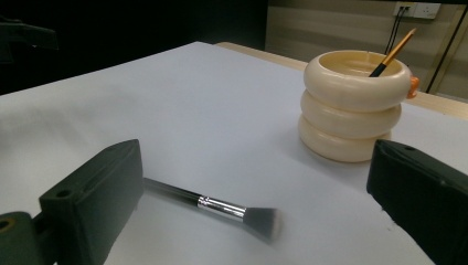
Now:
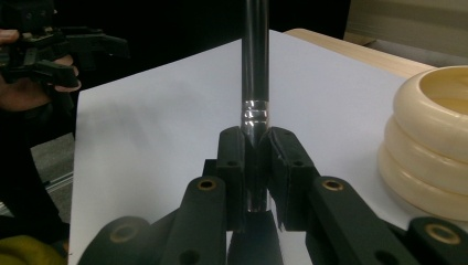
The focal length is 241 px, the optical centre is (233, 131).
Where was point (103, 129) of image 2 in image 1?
[22, 133]
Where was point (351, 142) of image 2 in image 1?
[278, 122]
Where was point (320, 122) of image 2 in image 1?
[252, 109]
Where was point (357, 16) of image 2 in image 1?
[275, 39]
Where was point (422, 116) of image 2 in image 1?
[323, 81]
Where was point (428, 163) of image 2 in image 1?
[332, 118]
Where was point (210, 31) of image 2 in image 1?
[141, 44]
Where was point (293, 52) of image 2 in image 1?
[223, 58]
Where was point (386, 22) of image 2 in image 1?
[298, 45]
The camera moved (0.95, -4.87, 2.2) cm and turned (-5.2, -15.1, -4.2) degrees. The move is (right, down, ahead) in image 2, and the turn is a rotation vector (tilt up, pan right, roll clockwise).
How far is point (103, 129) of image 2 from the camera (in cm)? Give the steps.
Same point in image 1: (22, 133)
Lens distortion: small
Corrected for the turn = (22, 133) rotated by (5.2, 15.1, 4.2) degrees = (115, 101)
Disparity in y = 101 - 129 = -28 px
Pixels from centre = 101 - 131 = -30 px
Depth = (focal length * move down - pixels from centre * move ahead) / disparity = (241 * (-4.87) - (-30) * 2.2) / (-28) = (-1173.67 - (-66)) / (-28) = -1107.67 / (-28) = 39.6 cm
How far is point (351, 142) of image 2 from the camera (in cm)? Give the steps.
Same point in image 1: (278, 122)
Lens distortion: small
Corrected for the turn = (278, 122) rotated by (5.2, 15.1, 4.2) degrees = (351, 104)
Disparity in y = 104 - 142 = -38 px
Pixels from centre = 104 - 131 = -27 px
Depth = (focal length * move down - pixels from centre * move ahead) / disparity = (241 * (-4.87) - (-27) * 2.2) / (-38) = (-1173.67 - (-59.4)) / (-38) = -1114.27 / (-38) = 29.3 cm
